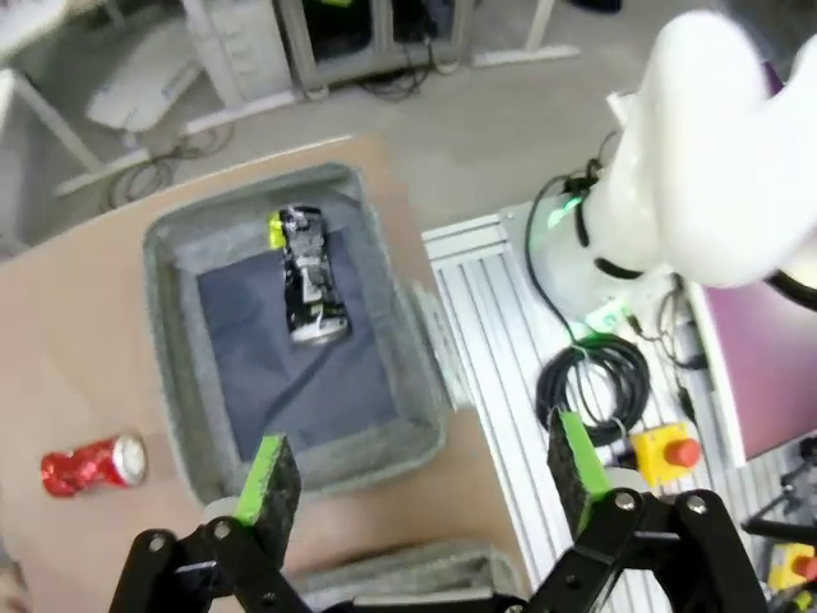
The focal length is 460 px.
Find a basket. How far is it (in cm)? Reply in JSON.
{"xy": [166, 358], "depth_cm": 37.0}
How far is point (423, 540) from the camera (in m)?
0.405
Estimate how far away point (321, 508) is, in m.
0.409
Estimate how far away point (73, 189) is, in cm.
147.2
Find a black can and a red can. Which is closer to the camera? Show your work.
Black can: pixel (307, 275), depth ≈ 41.3 cm
Red can: pixel (93, 465), depth ≈ 36.7 cm
Compare the depths: 36.7 < 41.3
Closer to the camera: red can
